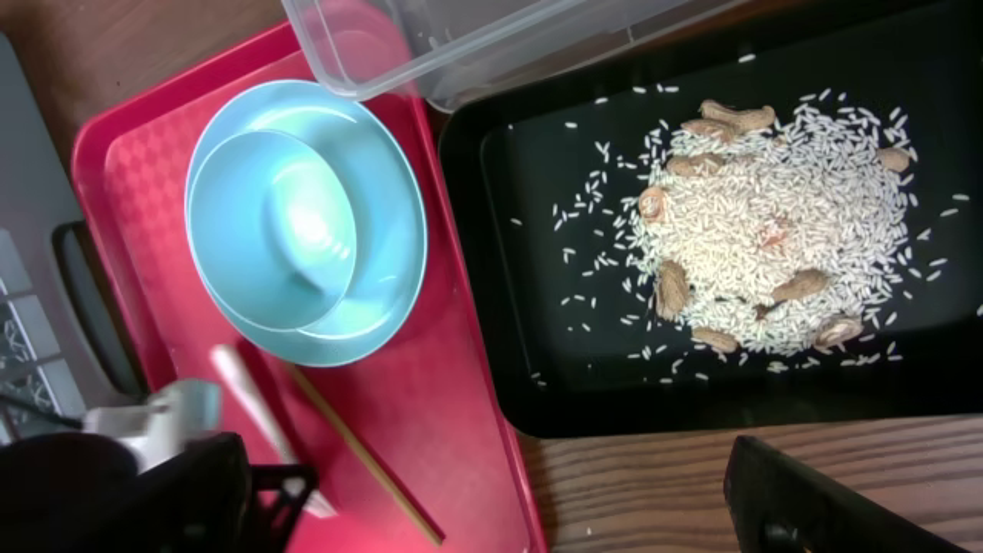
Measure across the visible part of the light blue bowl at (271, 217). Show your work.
Actual size ≈ 12.2 cm
Opposite edges: (271, 131), (271, 331)
Size in the image = 331 − 131 = 200 px
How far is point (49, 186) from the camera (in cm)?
39.3
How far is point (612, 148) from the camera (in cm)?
27.0
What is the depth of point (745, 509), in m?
0.088
